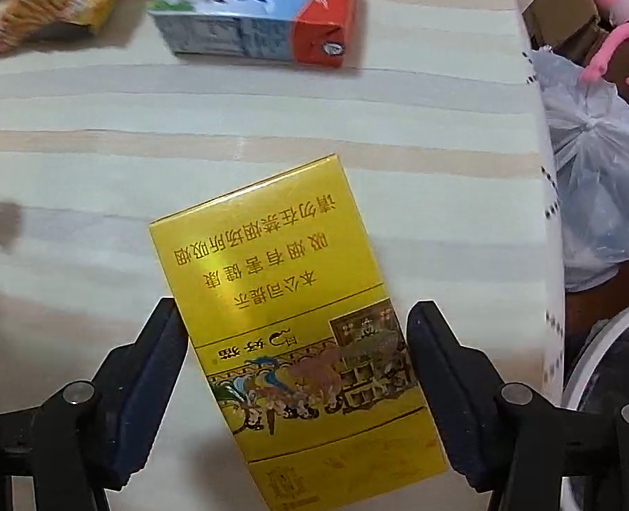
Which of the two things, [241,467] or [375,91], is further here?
[375,91]

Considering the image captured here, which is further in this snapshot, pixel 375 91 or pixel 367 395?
pixel 375 91

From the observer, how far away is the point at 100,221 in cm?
17.1

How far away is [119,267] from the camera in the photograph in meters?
0.17

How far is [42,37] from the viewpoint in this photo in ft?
0.61

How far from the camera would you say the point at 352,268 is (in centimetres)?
11.2

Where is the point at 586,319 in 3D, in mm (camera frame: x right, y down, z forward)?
(426, 115, 580)

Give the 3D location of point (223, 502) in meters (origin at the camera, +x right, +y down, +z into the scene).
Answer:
(-0.035, 0.101, 0.151)

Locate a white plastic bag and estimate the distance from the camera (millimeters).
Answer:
(597,169), 504 millimeters

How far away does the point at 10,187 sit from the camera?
175 millimetres

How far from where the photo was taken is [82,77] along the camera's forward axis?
0.18 metres

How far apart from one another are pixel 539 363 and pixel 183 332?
0.449 ft

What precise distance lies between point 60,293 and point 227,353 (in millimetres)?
105

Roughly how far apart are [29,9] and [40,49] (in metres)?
0.03

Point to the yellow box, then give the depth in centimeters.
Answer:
(300, 337), 11.0 centimeters

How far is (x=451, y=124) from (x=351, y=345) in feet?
0.37

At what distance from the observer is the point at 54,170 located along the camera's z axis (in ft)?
0.58

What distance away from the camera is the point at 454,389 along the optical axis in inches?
3.21

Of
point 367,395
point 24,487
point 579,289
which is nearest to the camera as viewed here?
point 367,395
